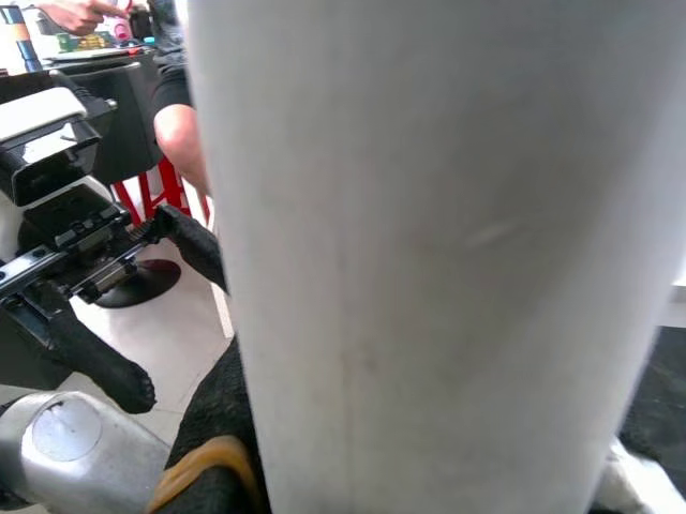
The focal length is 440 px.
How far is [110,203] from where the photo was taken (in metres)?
0.213

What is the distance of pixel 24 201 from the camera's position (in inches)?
7.17

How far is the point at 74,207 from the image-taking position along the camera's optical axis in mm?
202

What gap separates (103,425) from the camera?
0.361m

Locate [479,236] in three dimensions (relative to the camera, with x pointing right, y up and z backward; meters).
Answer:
(0.015, 0.002, -0.046)

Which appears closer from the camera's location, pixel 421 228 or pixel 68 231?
pixel 421 228

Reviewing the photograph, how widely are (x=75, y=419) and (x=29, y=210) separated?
0.787ft

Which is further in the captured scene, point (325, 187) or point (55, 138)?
point (55, 138)

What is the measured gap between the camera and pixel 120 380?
0.172 meters

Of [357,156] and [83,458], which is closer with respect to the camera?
[357,156]

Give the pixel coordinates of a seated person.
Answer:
(177, 119)

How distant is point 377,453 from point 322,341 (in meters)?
0.018

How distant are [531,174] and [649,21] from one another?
0.017 m

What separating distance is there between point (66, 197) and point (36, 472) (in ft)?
0.845

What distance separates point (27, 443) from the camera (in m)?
0.335

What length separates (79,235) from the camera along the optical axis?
0.663 feet

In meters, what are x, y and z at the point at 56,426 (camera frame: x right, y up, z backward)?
(-0.231, -0.140, -0.346)

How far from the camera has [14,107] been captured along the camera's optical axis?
0.161 m
